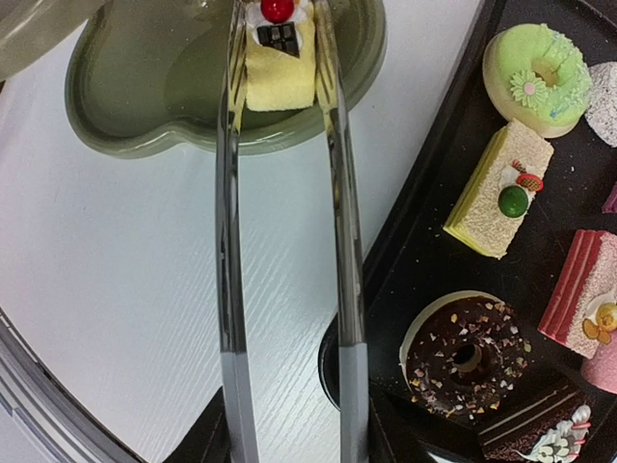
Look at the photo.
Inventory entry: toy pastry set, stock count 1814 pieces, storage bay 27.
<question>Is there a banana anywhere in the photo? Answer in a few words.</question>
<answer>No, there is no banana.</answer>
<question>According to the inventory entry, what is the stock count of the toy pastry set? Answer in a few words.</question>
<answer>1814 pieces</answer>
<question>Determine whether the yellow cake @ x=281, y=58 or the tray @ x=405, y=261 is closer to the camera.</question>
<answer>The yellow cake</answer>
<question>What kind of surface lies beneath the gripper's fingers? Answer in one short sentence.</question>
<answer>It is a smooth white surface.</answer>
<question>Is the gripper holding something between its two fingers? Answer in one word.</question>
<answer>Yes</answer>
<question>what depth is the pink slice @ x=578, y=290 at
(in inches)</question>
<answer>5.2 in</answer>
